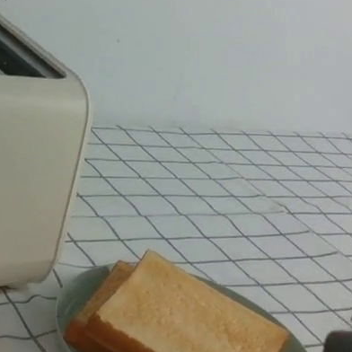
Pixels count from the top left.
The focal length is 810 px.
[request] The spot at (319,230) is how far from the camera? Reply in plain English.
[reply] 87.2 centimeters or so.
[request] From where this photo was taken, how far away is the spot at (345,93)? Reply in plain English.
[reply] Roughly 116.5 centimeters from the viewpoint.
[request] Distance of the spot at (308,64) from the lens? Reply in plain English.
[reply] 109.7 centimeters from the camera.
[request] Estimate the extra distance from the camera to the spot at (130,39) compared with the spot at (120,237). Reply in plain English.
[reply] by 22.1 centimeters
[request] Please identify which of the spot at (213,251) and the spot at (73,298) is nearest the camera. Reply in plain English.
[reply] The spot at (73,298) is the nearer one.
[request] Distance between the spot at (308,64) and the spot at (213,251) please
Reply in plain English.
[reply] That's roughly 44.0 centimeters.
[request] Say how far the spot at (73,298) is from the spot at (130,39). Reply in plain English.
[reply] It's about 43.6 centimeters.
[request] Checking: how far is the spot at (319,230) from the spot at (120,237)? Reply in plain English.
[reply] My estimate is 25.8 centimeters.
